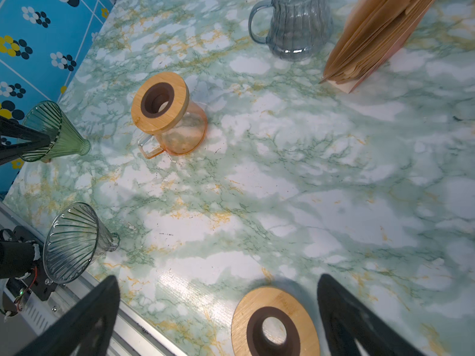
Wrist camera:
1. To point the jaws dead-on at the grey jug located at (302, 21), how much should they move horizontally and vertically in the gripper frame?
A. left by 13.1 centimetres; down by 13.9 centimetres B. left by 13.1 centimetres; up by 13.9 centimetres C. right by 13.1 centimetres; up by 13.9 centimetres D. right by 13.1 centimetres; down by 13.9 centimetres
C. right by 13.1 centimetres; up by 13.9 centimetres
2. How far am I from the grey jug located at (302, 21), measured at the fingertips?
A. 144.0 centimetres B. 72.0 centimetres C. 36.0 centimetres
C. 36.0 centimetres
